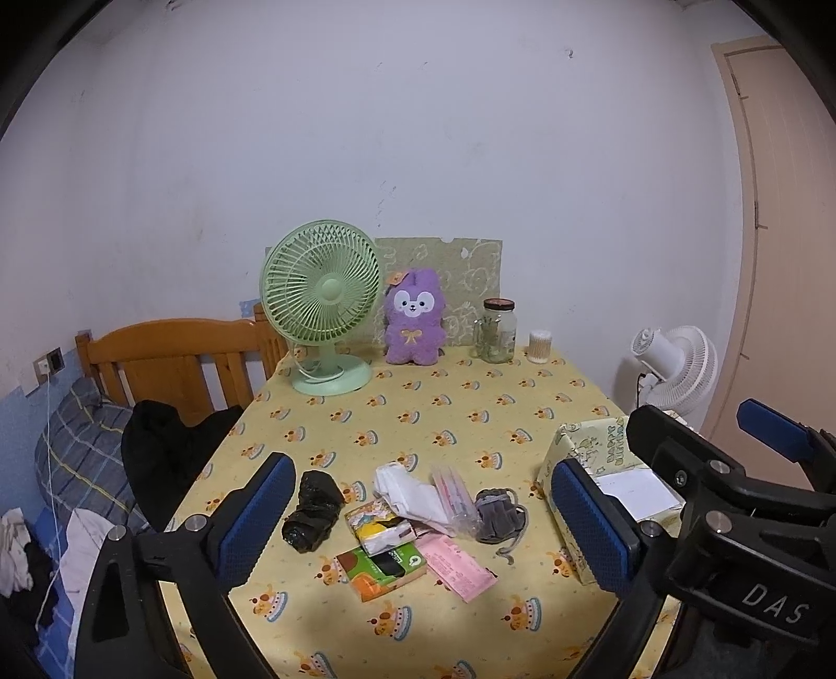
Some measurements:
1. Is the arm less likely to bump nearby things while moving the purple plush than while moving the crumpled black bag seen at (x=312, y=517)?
no
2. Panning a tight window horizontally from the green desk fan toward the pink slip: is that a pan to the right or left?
right
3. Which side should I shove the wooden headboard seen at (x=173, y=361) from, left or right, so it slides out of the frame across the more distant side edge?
left
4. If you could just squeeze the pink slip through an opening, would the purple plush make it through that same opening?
no
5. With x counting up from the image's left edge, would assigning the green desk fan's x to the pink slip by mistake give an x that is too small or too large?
too small
